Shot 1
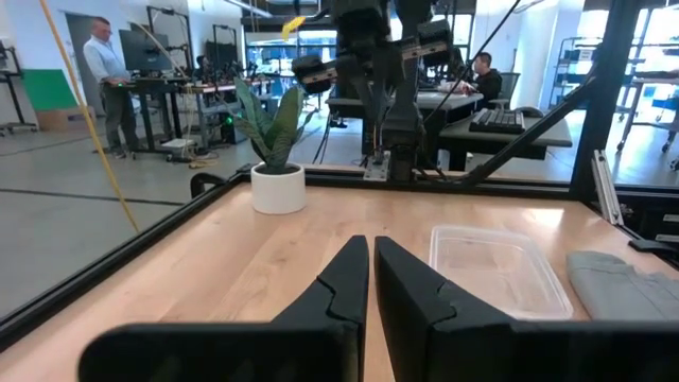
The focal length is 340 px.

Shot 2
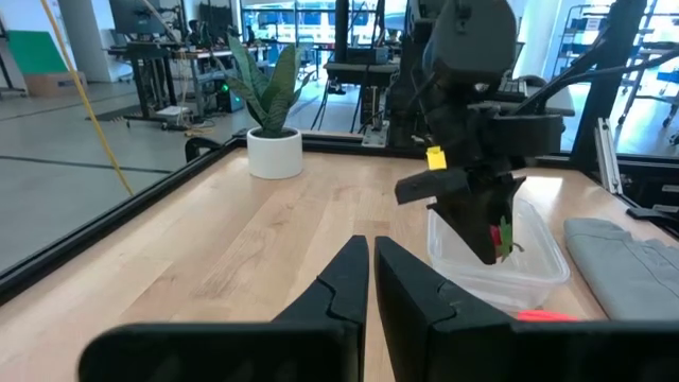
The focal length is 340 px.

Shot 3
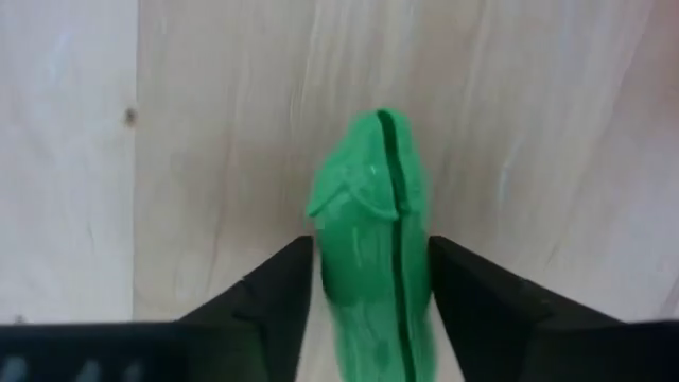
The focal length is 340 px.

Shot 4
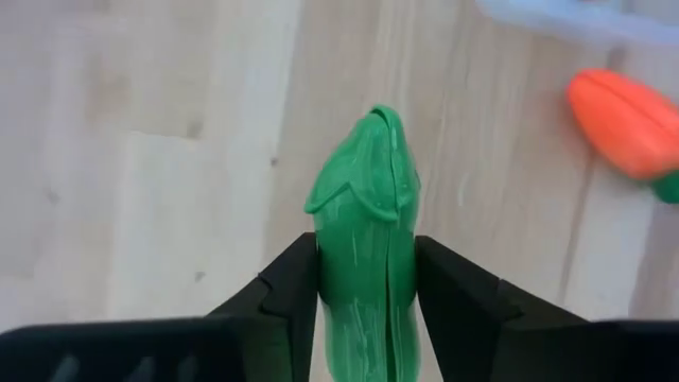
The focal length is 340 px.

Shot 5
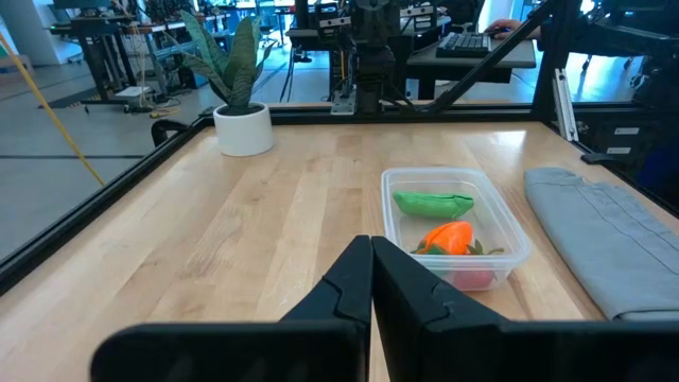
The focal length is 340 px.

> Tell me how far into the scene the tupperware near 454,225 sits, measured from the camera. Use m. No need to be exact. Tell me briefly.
Close to 0.3 m.
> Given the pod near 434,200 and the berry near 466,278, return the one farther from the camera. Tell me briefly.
The pod, I'd say.
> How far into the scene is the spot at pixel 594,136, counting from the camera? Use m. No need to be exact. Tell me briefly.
Approximately 0.7 m.
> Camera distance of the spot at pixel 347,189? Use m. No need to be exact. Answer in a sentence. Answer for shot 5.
Its depth is about 0.5 m.
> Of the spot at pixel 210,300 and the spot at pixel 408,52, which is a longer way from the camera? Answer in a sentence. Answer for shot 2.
It's the spot at pixel 408,52.
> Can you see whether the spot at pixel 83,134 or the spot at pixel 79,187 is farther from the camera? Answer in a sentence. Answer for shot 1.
It's the spot at pixel 83,134.
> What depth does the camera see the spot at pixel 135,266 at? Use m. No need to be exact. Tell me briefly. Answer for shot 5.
Close to 0.4 m.
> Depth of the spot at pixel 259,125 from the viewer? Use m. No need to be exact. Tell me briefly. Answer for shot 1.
0.6 m, roughly.
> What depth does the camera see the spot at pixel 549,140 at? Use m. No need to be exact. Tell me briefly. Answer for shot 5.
0.6 m or so.
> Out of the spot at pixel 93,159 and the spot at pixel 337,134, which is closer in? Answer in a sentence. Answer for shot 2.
The spot at pixel 337,134 is the nearer one.
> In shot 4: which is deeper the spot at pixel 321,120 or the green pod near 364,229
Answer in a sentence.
It would be the spot at pixel 321,120.
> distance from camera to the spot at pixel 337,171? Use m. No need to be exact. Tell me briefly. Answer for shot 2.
About 0.6 m.
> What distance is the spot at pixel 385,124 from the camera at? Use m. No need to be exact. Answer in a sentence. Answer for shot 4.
It's 0.1 m away.
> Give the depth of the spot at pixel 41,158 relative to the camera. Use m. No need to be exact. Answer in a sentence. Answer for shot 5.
It's 2.6 m away.
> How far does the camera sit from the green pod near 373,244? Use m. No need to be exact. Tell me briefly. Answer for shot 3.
Looks like 0.1 m.
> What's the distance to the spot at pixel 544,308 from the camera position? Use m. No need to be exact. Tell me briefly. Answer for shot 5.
Maybe 0.3 m.
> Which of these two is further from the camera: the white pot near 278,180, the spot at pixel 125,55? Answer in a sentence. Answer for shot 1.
That's the spot at pixel 125,55.
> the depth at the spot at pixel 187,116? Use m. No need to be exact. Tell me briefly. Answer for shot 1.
Close to 3.9 m.
